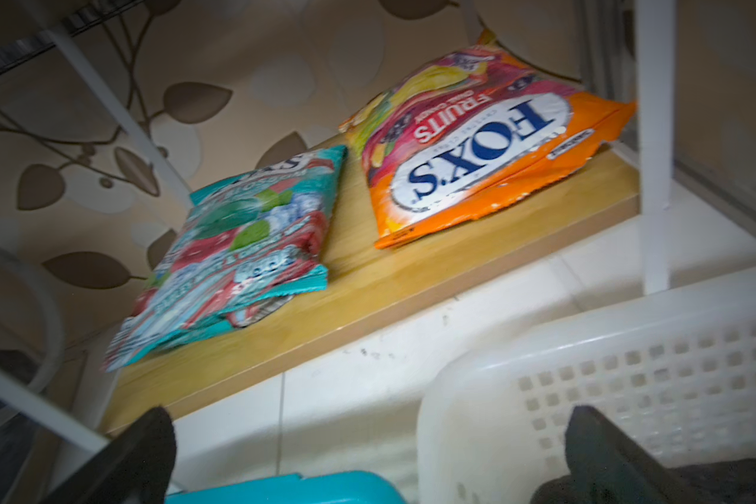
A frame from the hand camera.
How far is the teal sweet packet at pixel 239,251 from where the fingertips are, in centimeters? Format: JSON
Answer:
{"result_cm": 13.9}
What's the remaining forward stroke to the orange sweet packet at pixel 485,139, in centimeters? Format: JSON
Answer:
{"result_cm": 13.1}
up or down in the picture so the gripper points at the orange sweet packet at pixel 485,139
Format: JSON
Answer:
{"result": "up"}
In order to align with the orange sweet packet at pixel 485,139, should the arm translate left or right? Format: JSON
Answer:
{"result": "right"}
